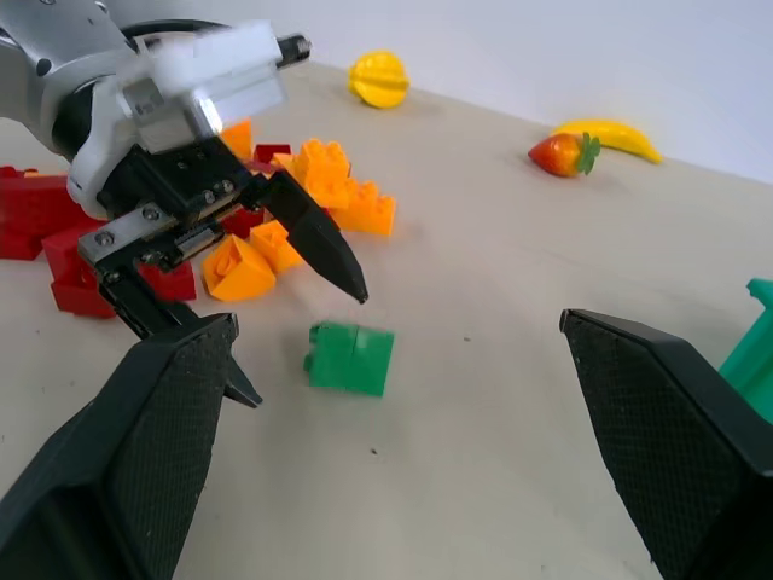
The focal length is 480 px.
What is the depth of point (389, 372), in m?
0.255
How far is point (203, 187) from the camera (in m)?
0.183
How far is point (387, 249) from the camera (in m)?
0.352
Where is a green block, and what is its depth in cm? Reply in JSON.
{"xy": [350, 355], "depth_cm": 22.5}
